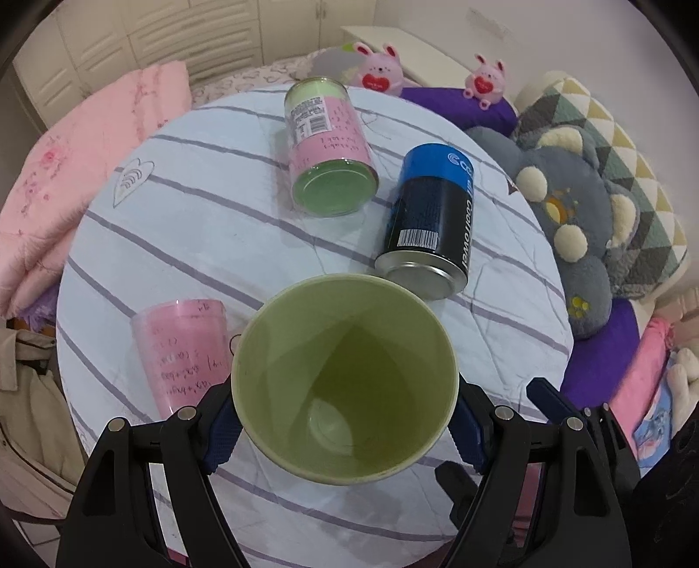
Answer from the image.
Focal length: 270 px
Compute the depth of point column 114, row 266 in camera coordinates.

18.9 centimeters

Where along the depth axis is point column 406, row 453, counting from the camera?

8.1 centimeters

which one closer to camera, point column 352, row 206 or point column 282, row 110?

point column 352, row 206

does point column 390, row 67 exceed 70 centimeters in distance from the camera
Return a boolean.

false

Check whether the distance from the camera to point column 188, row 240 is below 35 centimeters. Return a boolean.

true

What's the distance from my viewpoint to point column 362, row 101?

28.3 centimeters

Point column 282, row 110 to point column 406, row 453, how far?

34.5 centimeters

